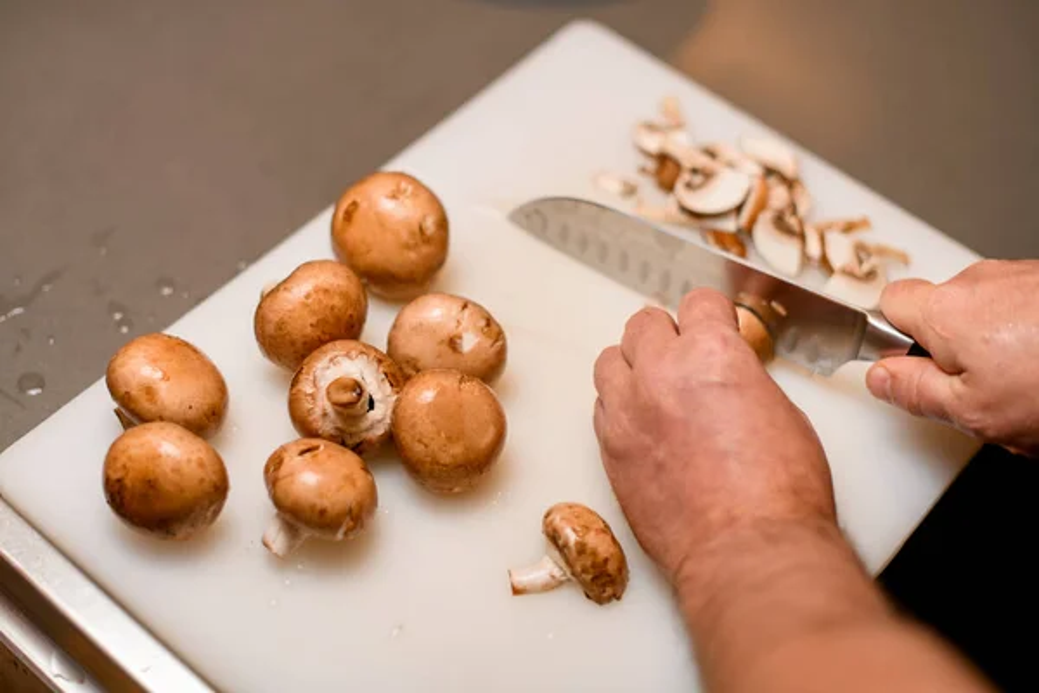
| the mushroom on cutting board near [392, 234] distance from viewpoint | 66.6 cm. |
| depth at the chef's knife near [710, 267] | 69.2 cm. |
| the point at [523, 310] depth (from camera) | 70.6 cm. |
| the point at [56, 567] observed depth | 61.1 cm. |
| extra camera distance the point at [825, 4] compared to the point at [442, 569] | 29.9 cm. |
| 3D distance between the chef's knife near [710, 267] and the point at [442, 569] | 16.7 cm. |
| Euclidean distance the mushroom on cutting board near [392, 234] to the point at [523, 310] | 7.1 cm. |
